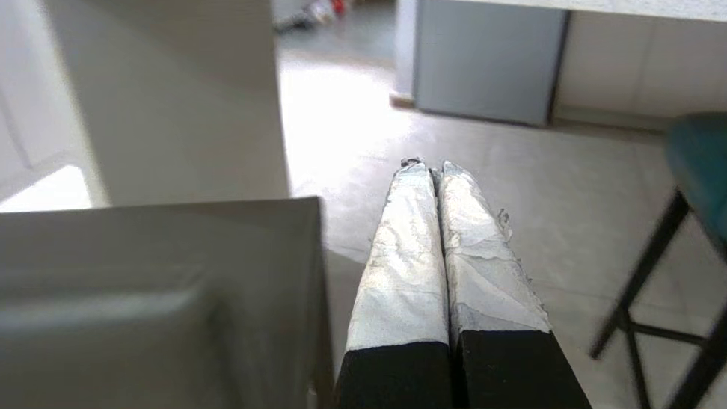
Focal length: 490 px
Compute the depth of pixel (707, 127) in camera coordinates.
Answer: 2.5 feet.
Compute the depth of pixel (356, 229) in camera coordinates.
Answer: 5.0 feet.
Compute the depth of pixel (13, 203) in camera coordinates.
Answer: 5.5 feet.
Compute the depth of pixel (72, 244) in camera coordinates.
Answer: 1.8 feet.
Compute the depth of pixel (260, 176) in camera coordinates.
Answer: 4.0 feet.
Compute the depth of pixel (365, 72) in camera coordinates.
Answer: 9.1 feet.
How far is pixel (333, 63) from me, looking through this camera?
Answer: 9.7 feet.
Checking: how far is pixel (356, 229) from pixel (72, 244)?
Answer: 3.4 feet.
